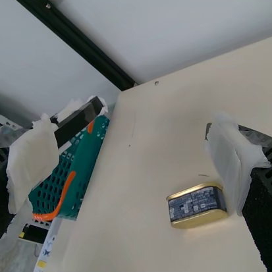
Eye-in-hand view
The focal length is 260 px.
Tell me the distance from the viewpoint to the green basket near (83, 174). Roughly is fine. Maybe 74 cm.
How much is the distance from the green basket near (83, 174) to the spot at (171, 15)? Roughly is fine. About 48 cm, straight-line.
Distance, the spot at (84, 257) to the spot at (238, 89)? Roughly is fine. Around 52 cm.
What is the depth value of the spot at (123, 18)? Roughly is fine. Estimated at 67 cm.
